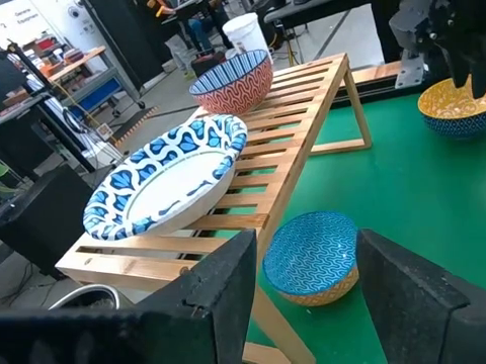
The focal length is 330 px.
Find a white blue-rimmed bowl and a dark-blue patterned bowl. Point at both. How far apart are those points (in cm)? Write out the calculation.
White blue-rimmed bowl: pixel (160, 191), depth ≈ 37.2 cm
Dark-blue patterned bowl: pixel (309, 261), depth ≈ 41.9 cm
Offset in the image plane ≈ 19.6 cm
Depth offset = 41.9 - 37.2 = 4.7 cm
Straight-line distance = √(offset in the image plane² + depth offset²) = √(19.6² + 4.7²) = 20.2 cm
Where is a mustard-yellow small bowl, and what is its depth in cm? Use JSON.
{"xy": [455, 106], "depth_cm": 54.3}
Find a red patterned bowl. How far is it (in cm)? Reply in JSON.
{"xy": [230, 89], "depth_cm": 42.4}
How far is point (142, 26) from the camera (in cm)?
528.5
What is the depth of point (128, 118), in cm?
467.5
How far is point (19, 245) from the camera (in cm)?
204.1
